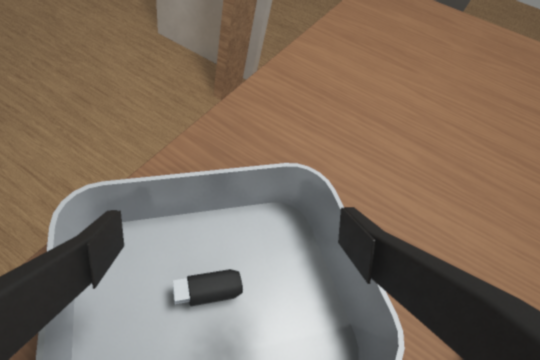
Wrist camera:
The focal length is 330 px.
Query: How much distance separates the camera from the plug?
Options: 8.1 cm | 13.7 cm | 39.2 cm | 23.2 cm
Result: 23.2 cm
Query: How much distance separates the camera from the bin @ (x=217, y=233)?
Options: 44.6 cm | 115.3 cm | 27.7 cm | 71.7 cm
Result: 27.7 cm
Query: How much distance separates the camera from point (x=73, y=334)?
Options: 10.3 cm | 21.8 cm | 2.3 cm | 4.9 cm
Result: 21.8 cm
